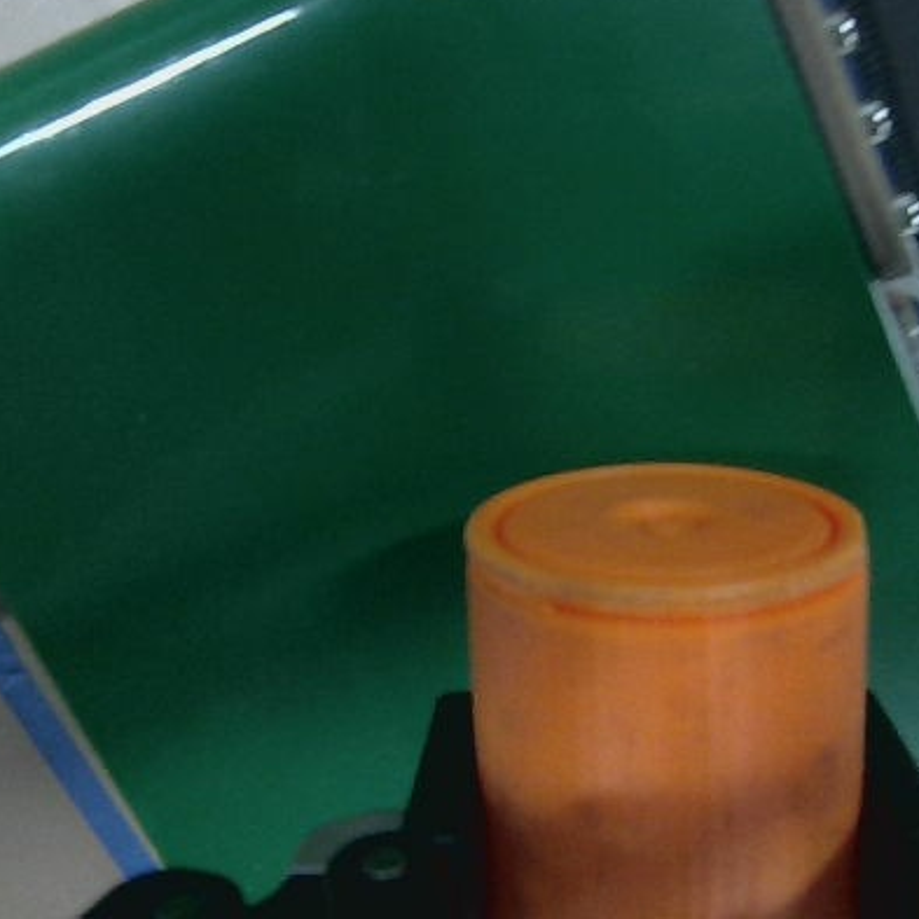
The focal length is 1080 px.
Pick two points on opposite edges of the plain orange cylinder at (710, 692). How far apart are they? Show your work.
Physical size ≈ 4.6 cm
Edges: (475, 692), (864, 692)
Size in the image = 864 - 475 = 389 px
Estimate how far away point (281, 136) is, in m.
0.15
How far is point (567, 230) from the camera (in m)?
0.16
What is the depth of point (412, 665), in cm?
17.9
